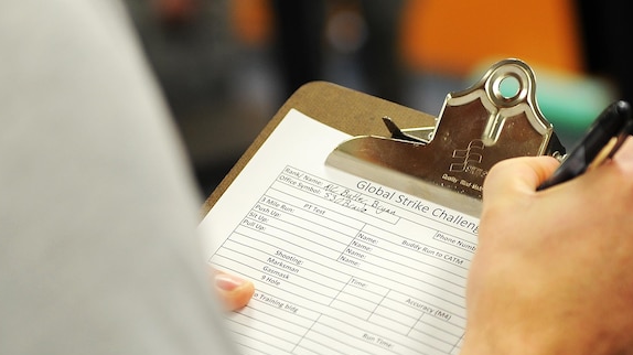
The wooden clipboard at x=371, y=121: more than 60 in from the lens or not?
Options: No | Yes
No
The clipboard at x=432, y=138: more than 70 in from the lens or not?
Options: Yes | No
No
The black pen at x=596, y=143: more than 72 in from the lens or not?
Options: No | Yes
No
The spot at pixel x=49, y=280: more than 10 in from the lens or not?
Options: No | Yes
Yes
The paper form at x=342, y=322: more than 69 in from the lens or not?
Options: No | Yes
No
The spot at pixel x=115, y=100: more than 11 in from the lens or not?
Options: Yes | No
Yes
